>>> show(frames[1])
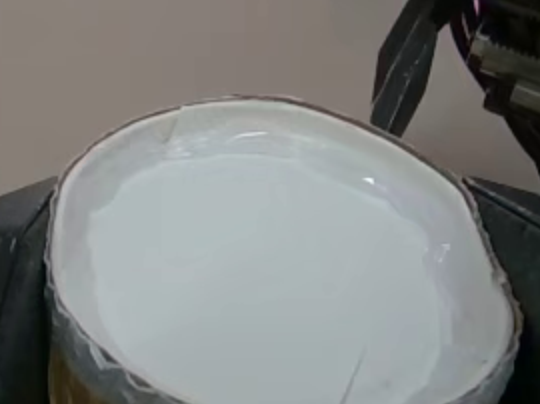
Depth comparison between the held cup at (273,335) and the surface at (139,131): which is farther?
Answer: The surface at (139,131).
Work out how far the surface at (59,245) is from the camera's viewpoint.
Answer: 3.2 inches.
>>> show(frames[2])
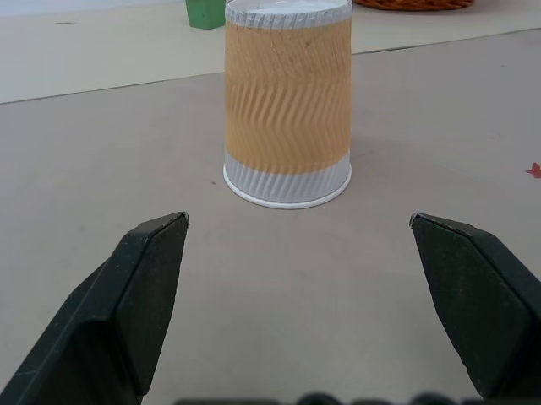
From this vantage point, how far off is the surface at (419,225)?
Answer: 3.7 inches.
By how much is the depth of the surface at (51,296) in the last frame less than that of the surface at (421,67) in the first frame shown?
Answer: 4.7 inches.
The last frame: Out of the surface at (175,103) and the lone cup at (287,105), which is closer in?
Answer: The lone cup at (287,105).
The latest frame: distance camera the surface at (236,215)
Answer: 6.5 inches.
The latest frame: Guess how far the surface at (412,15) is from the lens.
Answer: 17.9 inches.
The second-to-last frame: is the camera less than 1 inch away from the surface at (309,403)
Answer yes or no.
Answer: No.
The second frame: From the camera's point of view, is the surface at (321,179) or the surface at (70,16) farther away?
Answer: The surface at (70,16).
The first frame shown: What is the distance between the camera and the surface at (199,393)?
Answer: 2.8 inches.
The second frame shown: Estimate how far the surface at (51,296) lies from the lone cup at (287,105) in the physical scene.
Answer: 4.8 inches.
